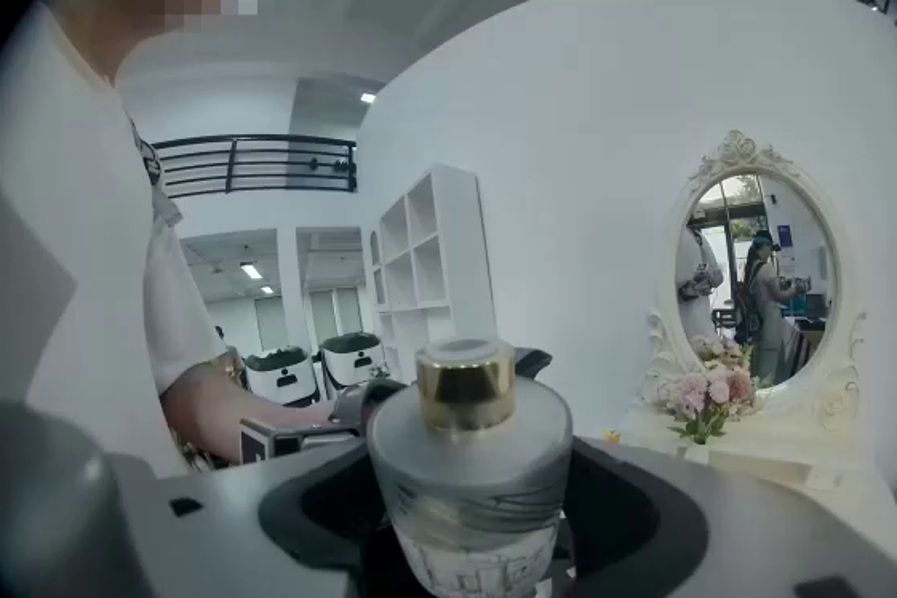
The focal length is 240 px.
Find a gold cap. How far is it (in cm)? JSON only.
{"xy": [466, 376], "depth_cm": 5.9}
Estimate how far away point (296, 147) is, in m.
2.216
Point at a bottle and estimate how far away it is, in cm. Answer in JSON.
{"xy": [469, 453], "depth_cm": 6.1}
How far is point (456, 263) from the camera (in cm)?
100.1
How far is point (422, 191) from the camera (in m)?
1.053
